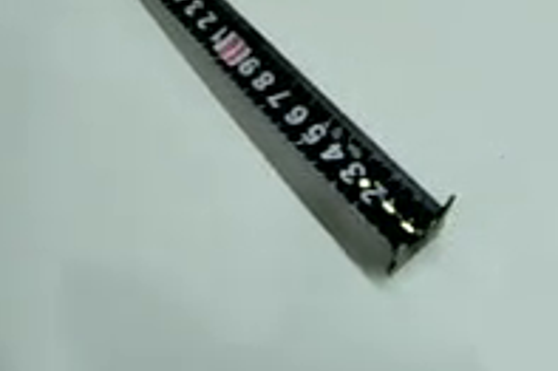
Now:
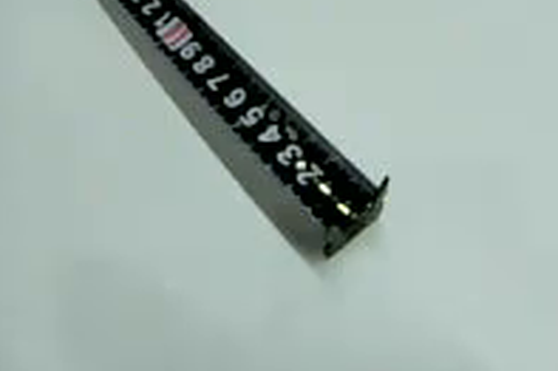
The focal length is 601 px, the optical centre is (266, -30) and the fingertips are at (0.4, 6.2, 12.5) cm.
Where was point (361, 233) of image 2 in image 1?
[422, 250]
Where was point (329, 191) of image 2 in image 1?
[393, 209]
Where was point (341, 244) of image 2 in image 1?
[404, 261]
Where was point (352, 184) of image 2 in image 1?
[415, 202]
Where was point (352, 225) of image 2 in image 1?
[416, 242]
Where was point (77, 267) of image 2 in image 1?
[98, 273]
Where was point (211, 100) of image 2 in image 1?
[272, 117]
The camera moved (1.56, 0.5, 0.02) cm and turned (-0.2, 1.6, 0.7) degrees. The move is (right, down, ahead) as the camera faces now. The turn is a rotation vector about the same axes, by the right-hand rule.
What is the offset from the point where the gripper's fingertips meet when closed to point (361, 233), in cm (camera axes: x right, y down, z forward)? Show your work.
Same point in image 1: (422, 250)
Lens distortion: too large to triangulate
Depth by eye ≈ 17.6 cm
Right of the camera ≈ 3.0 cm
Down from the camera ≈ 8.4 cm
Offset = (right, down, depth) - fingertips = (3.0, 8.4, 17.6) - (0.4, 6.2, 12.5) = (2.6, 2.2, 5.1) cm
Between the fingers? no
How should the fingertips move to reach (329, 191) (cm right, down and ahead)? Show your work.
Same point in image 1: (393, 209)
Lens distortion: too large to triangulate
Depth by eye ≈ 17.3 cm
Right of the camera ≈ 1.9 cm
Down from the camera ≈ 6.7 cm
Offset = (right, down, depth) - fingertips = (1.9, 6.7, 17.3) - (0.4, 6.2, 12.5) = (1.5, 0.5, 4.8) cm
Between the fingers? no
